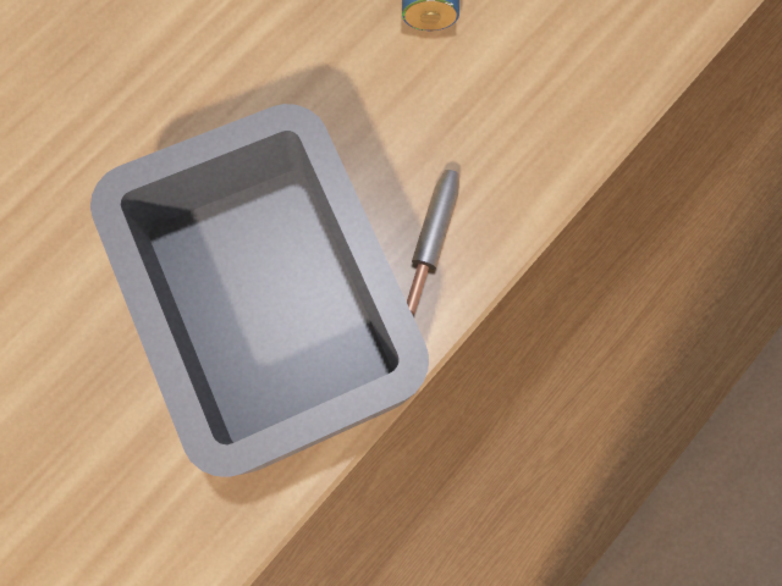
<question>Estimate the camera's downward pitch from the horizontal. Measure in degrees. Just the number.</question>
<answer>78</answer>
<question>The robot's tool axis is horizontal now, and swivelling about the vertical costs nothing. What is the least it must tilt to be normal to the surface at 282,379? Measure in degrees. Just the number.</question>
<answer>90</answer>
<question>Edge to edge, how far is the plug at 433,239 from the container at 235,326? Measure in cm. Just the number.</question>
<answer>0.4</answer>
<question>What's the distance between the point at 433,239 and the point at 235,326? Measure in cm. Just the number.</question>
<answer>7.3</answer>
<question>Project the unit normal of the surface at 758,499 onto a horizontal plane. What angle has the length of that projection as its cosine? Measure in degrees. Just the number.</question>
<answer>0</answer>
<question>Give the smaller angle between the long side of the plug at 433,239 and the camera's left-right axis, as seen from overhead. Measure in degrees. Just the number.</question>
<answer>73</answer>
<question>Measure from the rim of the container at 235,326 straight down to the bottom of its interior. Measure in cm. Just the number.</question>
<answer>3.4</answer>
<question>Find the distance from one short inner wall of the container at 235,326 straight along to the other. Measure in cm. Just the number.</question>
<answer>8.1</answer>
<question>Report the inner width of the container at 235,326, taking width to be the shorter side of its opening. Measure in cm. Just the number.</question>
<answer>5.7</answer>
